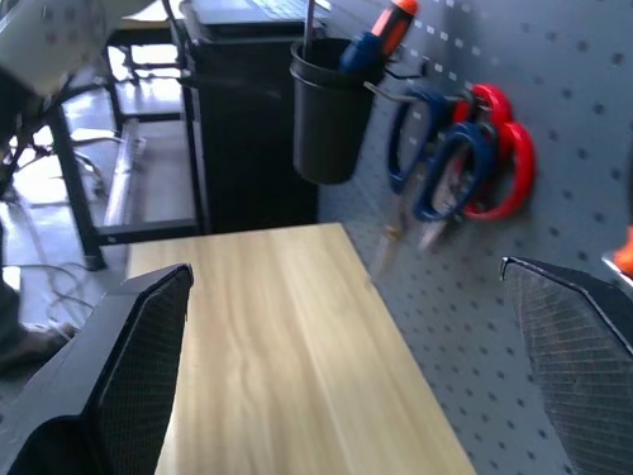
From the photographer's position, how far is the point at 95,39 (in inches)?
11.01

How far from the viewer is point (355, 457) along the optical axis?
16.24 inches

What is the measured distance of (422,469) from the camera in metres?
0.406

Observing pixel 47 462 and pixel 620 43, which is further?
pixel 620 43

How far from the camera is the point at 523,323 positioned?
0.104 meters

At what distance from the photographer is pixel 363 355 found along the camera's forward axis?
50.5cm

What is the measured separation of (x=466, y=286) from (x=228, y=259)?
33.4 cm

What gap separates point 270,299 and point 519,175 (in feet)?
1.118

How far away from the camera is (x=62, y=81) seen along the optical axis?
0.918 feet

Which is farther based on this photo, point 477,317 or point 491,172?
point 477,317

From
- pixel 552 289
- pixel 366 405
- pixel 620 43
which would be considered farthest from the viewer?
pixel 366 405

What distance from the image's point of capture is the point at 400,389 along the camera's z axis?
0.471 meters

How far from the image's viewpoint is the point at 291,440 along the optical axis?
42.4cm

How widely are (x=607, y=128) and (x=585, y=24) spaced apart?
2.14 inches

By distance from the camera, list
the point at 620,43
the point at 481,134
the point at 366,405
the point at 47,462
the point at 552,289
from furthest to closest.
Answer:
the point at 366,405 > the point at 481,134 > the point at 620,43 > the point at 552,289 > the point at 47,462

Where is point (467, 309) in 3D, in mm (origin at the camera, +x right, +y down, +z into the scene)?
(117, 56, 395)

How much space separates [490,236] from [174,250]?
1.412 feet

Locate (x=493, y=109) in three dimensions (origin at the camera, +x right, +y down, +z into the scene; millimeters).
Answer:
(109, -79, 314)

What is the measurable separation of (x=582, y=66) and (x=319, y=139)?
0.712ft

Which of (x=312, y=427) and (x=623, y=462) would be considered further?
(x=312, y=427)

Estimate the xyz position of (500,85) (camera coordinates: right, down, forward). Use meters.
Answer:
(0.116, -0.096, 0.320)

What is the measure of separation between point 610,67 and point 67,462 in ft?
0.887

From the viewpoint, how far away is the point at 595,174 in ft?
0.840
